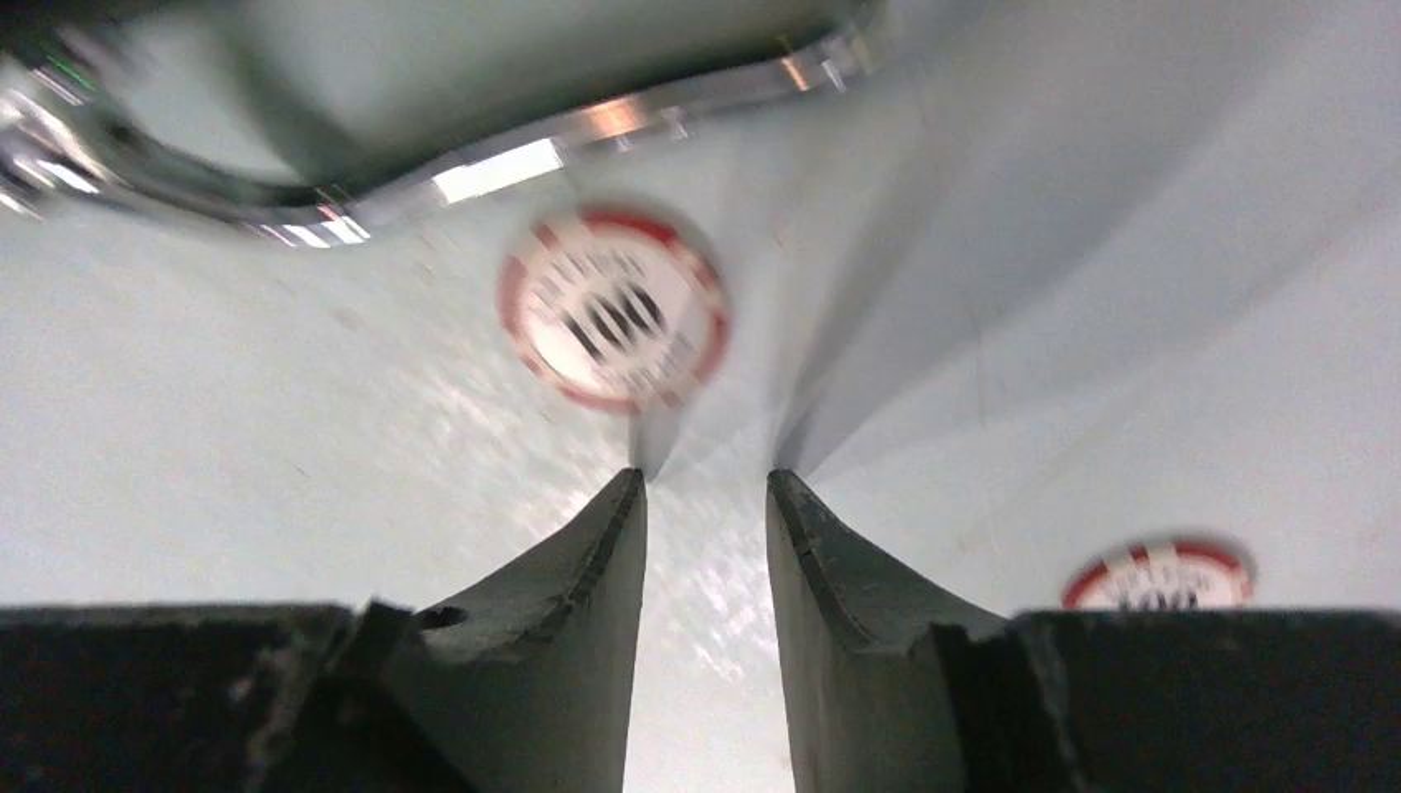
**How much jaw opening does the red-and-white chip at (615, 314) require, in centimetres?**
Probably around 4.2 centimetres.

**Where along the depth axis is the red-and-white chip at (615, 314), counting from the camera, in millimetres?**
Roughly 129 millimetres.

